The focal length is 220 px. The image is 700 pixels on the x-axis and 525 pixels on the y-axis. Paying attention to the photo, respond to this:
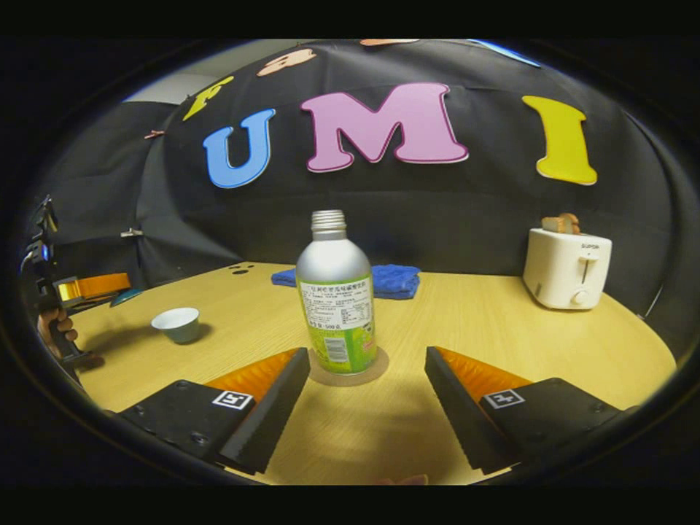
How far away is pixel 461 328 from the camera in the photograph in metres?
0.265

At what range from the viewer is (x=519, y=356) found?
17.3cm

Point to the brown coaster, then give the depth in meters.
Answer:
(350, 380), 0.182 meters

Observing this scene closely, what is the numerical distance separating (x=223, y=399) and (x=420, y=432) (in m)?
0.143

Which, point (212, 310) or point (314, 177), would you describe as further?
point (314, 177)

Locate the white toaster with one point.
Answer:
(566,267)

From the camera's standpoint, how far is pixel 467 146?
37.6cm

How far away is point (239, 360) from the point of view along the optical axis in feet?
0.709

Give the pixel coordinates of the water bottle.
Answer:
(335, 307)

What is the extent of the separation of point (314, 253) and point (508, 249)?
51.2cm

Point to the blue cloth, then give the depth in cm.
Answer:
[395, 279], 43.6 cm

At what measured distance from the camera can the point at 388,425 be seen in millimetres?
123

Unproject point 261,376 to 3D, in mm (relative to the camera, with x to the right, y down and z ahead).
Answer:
(-50, 68, 96)

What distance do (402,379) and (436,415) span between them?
0.060 metres

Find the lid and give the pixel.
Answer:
(127,294)

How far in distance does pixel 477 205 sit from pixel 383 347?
16.71 inches

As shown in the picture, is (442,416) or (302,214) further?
(302,214)

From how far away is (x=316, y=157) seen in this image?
19.88 inches

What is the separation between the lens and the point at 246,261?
0.760 metres

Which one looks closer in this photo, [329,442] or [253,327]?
[329,442]

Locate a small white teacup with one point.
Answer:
[176, 324]

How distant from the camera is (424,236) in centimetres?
53.2

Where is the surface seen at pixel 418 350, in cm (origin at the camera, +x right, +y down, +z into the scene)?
(7.8, 11.5, 23.0)
